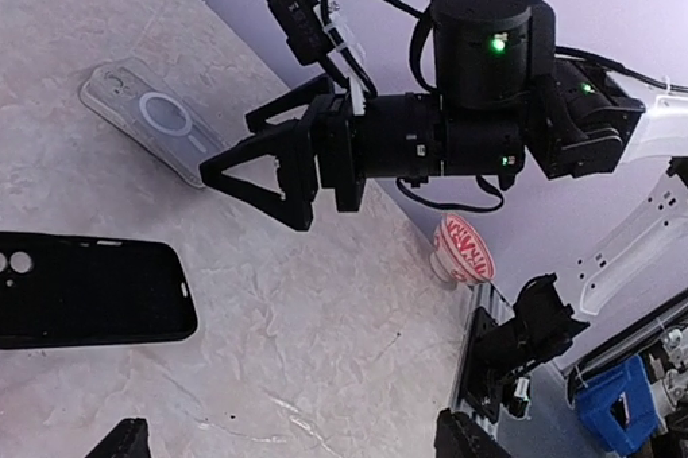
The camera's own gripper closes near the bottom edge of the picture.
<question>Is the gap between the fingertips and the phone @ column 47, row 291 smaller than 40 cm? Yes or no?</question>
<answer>yes</answer>
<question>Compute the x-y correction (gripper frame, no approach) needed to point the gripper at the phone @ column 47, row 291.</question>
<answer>left: 15.1 cm, down: 8.0 cm</answer>
